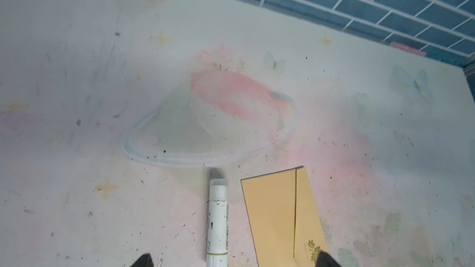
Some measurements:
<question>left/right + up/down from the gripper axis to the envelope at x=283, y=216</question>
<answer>Right: 8 centimeters and down: 13 centimeters.</answer>
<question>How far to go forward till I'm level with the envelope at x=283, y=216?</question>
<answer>Approx. 16 centimeters.</answer>
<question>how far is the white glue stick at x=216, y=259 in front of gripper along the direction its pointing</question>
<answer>Approx. 9 centimeters.</answer>
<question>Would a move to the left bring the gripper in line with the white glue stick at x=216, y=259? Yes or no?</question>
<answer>Yes.</answer>
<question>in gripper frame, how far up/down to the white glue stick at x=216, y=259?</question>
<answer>Down: 13 centimeters.</answer>
